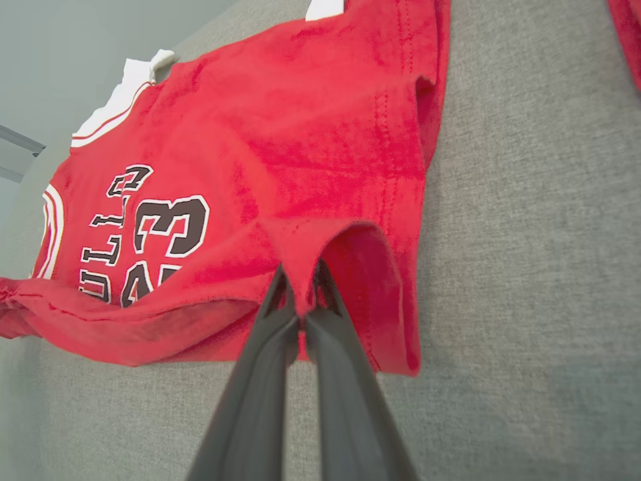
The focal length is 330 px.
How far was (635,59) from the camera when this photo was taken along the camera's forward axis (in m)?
0.115

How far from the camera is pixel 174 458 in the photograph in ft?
0.572

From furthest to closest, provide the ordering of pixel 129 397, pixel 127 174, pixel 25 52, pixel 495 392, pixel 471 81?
pixel 25 52, pixel 127 174, pixel 129 397, pixel 471 81, pixel 495 392

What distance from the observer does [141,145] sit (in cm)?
26.1

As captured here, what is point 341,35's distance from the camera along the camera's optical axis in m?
0.185

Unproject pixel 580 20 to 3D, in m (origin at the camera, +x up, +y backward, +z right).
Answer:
(0.085, -0.131, 0.100)

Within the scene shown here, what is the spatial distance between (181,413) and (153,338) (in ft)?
0.147

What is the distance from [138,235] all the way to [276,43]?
0.160 m

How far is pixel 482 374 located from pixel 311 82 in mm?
158

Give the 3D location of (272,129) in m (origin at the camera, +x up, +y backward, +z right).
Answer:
(0.058, -0.170, -0.025)

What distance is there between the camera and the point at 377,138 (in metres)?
0.135

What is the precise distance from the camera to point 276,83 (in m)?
0.190

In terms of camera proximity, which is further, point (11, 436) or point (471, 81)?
point (11, 436)

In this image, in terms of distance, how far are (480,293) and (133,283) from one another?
0.204m

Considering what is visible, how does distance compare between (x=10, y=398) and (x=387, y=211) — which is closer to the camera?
(x=387, y=211)

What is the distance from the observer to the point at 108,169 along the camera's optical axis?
28.7 cm

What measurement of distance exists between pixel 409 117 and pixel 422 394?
0.101 m

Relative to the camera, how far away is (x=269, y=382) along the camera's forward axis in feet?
0.212

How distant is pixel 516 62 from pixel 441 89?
2.9 cm

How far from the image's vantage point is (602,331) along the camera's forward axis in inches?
4.13

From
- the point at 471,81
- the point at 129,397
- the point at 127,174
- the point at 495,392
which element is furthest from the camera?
the point at 127,174

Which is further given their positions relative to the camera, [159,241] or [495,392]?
[159,241]

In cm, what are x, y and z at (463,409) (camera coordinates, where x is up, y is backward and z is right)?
(-5.7, -11.7, 4.9)
